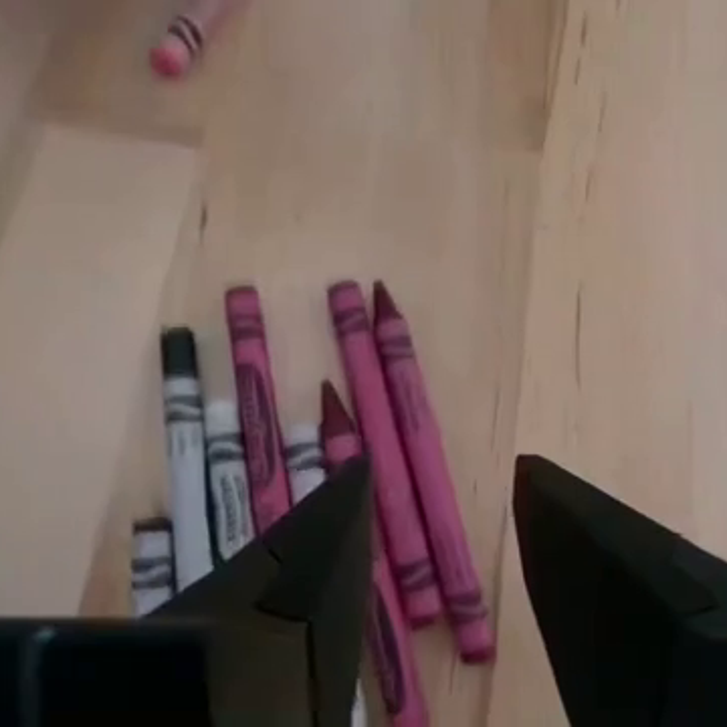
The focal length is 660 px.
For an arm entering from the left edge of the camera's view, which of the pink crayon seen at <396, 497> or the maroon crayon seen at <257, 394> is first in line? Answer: the maroon crayon
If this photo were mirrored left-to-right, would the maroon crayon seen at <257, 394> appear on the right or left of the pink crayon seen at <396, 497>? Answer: right
